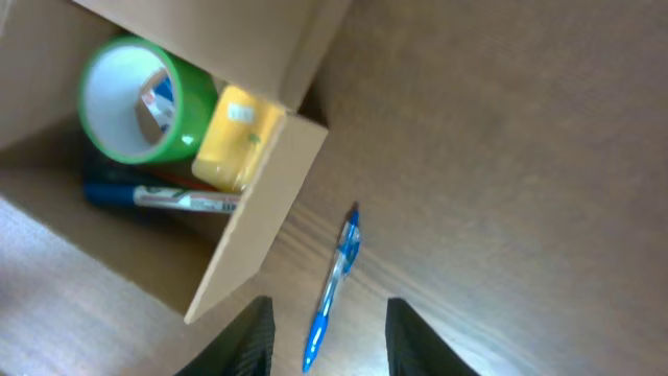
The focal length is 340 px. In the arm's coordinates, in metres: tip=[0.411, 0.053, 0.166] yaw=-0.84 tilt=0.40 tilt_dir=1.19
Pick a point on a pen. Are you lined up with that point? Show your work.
Pen: pixel (349, 241)
Where the gripper would land: (372, 215)
Error right in the image ≈ -0.018 m
Error up in the image ≈ -0.022 m
Image right, in the arm's axes = (cos(yaw), sin(yaw)) = (cos(-0.84), sin(-0.84)) = (0.667, -0.745)
Image up, in the arm's axes = (-sin(yaw), cos(yaw)) = (0.745, 0.667)
Move = error right · image right + error up · image up = -0.018 · (0.667, -0.745) + (-0.022) · (0.745, 0.667) = (-0.028, -0.001) m
New position = tip + move = (0.411, 0.053) + (-0.028, -0.001) = (0.383, 0.052) m
Distance to move = √((-0.028)² + (-0.001)²) = 0.028 m
Lined up (within 0.02 m)? 0.028 ≥ 0.02, so no
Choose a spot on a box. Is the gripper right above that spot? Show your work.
Box: pixel (189, 256)
Where the gripper would land: (372, 215)
Error right in the image ≈ -0.136 m
Error up in the image ≈ -0.031 m
Image right, in the arm's axes = (cos(yaw), sin(yaw)) = (cos(-0.84), sin(-0.84)) = (0.667, -0.745)
Image up, in the arm's axes = (-sin(yaw), cos(yaw)) = (0.745, 0.667)
Move = error right · image right + error up · image up = -0.136 · (0.667, -0.745) + (-0.031) · (0.745, 0.667) = (-0.114, 0.081) m
New position = tip + move = (0.411, 0.053) + (-0.114, 0.081) = (0.297, 0.134) m
Distance to move = √((-0.114)² + 0.081²) = 0.140 m
Lined up (within 0.02 m)? 0.140 ≥ 0.02, so no
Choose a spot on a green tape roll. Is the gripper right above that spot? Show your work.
Green tape roll: pixel (128, 61)
Where the gripper would land: (372, 215)
Error right in the image ≈ -0.186 m
Error up in the image ≈ 0.117 m
Image right, in the arm's axes = (cos(yaw), sin(yaw)) = (cos(-0.84), sin(-0.84)) = (0.667, -0.745)
Image up, in the arm's axes = (-sin(yaw), cos(yaw)) = (0.745, 0.667)
Move = error right · image right + error up · image up = -0.186 · (0.667, -0.745) + 0.117 · (0.745, 0.667) = (-0.037, 0.217) m
New position = tip + move = (0.411, 0.053) + (-0.037, 0.217) = (0.374, 0.270) m
Distance to move = √((-0.037)² + 0.217²) = 0.220 m
Lined up (within 0.02 m)? 0.220 ≥ 0.02, so no
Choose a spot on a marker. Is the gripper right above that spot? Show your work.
Marker: pixel (117, 194)
Where the gripper would land: (372, 215)
Error right in the image ≈ -0.191 m
Error up in the image ≈ 0.014 m
Image right, in the arm's axes = (cos(yaw), sin(yaw)) = (cos(-0.84), sin(-0.84)) = (0.667, -0.745)
Image up, in the arm's axes = (-sin(yaw), cos(yaw)) = (0.745, 0.667)
Move = error right · image right + error up · image up = -0.191 · (0.667, -0.745) + 0.014 · (0.745, 0.667) = (-0.117, 0.152) m
New position = tip + move = (0.411, 0.053) + (-0.117, 0.152) = (0.294, 0.205) m
Distance to move = √((-0.117)² + 0.152²) = 0.192 m
Lined up (within 0.02 m)? 0.192 ≥ 0.02, so no
